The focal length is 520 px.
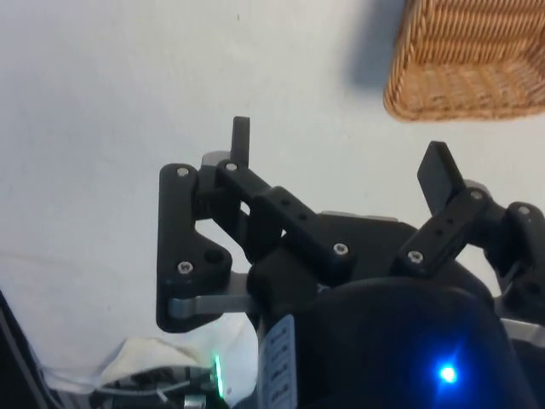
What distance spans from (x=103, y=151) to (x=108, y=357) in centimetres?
43.0

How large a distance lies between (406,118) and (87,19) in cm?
28.4

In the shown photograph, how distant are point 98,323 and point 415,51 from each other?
0.573 meters

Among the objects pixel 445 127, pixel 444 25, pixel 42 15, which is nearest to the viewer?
pixel 42 15

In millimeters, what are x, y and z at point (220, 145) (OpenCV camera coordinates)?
(-57, -72, 544)

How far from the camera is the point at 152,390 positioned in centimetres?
88.9

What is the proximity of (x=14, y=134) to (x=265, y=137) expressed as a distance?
242 mm

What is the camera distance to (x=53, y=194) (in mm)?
559

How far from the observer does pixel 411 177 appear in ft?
2.067

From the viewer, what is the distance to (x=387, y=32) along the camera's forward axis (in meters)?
0.477

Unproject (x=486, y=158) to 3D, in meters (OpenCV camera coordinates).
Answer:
(0.256, -0.066, 0.628)

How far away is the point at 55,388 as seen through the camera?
0.862 meters

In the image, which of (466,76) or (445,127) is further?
(445,127)

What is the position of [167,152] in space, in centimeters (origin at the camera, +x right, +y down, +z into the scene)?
(-11.1, -6.3, 54.1)

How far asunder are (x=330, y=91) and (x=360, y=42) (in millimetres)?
56

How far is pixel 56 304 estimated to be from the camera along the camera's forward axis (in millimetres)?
704

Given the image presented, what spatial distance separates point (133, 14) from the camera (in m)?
0.428

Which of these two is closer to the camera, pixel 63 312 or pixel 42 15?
pixel 42 15

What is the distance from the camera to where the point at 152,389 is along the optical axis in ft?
2.915

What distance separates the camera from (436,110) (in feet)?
1.563

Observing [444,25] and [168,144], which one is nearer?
[444,25]

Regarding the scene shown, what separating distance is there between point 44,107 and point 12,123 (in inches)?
1.43

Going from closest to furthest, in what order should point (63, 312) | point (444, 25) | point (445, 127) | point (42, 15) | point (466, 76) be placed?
point (42, 15) < point (444, 25) < point (466, 76) < point (445, 127) < point (63, 312)
